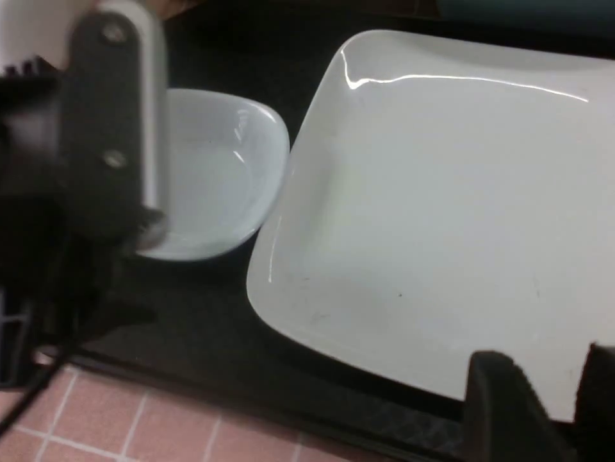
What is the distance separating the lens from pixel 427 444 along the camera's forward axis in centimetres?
31.1

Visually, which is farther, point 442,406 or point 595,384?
point 442,406

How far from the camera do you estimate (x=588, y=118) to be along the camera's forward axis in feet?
1.27

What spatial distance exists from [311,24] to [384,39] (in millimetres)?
68

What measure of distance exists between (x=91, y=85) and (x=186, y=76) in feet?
0.90

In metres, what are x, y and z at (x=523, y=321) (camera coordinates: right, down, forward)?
(0.125, 0.052, 0.331)

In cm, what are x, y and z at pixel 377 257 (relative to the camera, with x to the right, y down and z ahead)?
(4.4, 1.7, 36.4)

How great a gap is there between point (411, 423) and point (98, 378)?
192 mm

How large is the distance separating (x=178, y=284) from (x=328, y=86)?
0.17m

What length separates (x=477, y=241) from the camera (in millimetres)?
358

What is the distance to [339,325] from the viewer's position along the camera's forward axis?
13.53 inches

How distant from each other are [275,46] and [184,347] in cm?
24.4

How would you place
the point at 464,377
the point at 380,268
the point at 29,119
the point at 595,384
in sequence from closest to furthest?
the point at 595,384 → the point at 29,119 → the point at 464,377 → the point at 380,268

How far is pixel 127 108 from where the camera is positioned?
0.20m

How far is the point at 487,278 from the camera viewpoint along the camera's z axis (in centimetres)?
34.6

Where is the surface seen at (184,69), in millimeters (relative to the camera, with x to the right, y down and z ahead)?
(-97, -127, 466)

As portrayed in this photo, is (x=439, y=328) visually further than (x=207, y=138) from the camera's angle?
No

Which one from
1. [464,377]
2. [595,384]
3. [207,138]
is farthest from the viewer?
[207,138]

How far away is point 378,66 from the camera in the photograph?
42.4 centimetres

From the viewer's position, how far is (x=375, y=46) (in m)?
0.42

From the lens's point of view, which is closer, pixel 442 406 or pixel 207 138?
pixel 442 406

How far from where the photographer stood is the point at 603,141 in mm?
377

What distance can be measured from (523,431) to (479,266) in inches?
10.92
